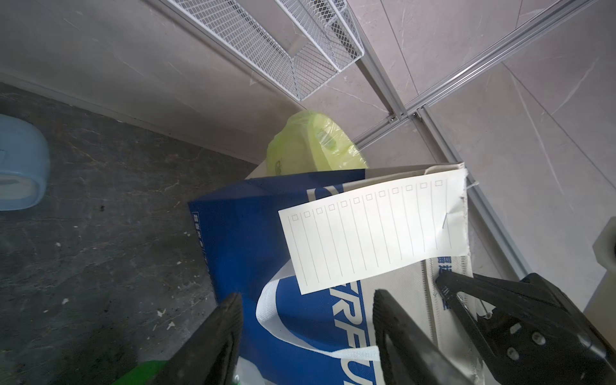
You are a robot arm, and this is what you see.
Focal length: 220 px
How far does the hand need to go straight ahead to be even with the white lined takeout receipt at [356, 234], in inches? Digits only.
2.7
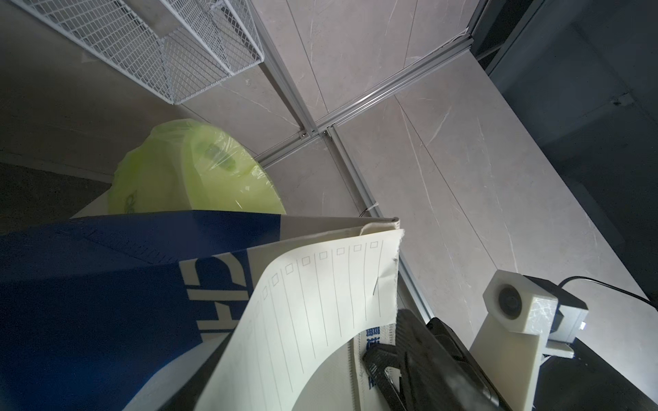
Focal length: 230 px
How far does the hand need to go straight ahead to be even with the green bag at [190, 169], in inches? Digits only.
5.9
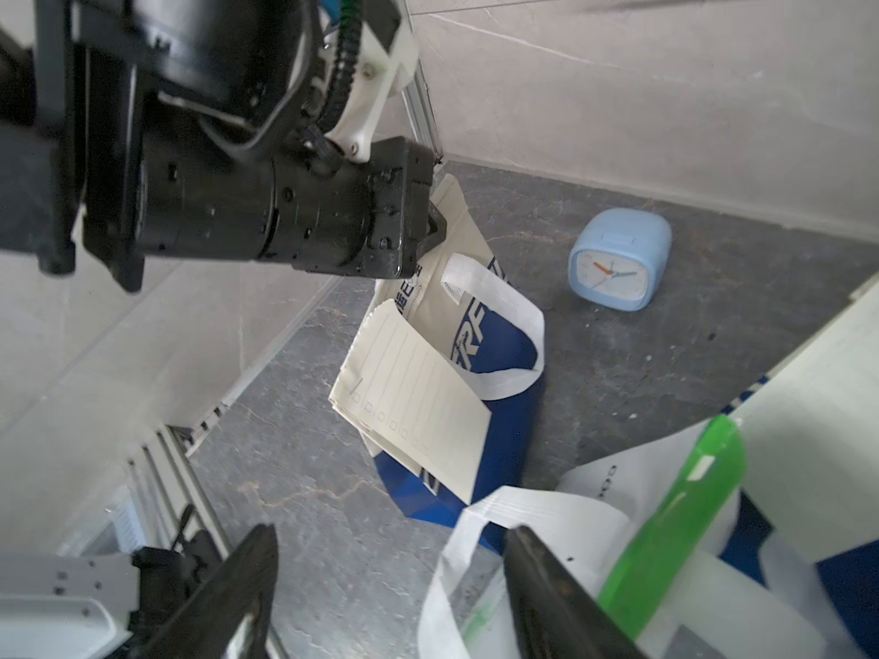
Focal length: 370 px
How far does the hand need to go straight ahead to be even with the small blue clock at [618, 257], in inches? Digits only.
12.7
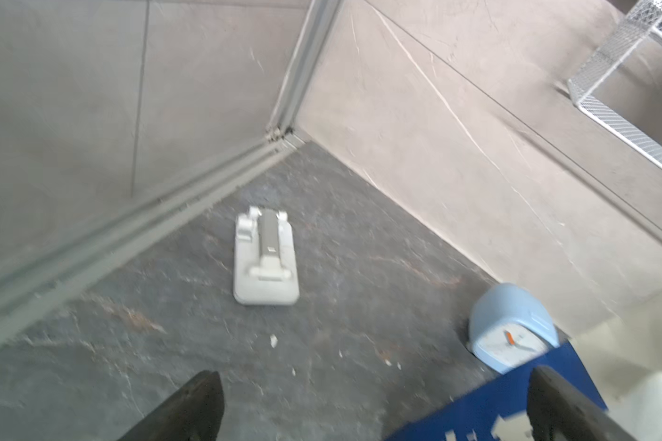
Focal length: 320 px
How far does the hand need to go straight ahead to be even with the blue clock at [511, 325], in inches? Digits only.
9.0
